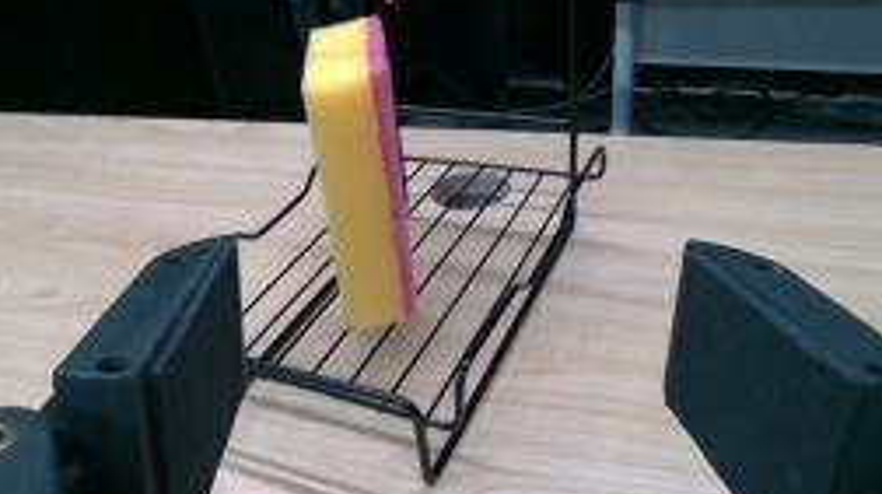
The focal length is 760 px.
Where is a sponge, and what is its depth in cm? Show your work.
Location: (348, 64)
Opposite edges: (322, 178), (401, 167)
Size in pixels = √((401 - 322)² + (178 - 167)²) = 80 px
True size ≈ 3.0 cm
Distance = focal length × true size / size in pixels = 760 × 3.0 / 80 = 28.5 cm
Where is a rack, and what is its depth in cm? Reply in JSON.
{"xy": [491, 211], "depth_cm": 45.3}
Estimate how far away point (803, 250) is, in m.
0.380
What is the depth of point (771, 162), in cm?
45.5
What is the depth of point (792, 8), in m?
1.464
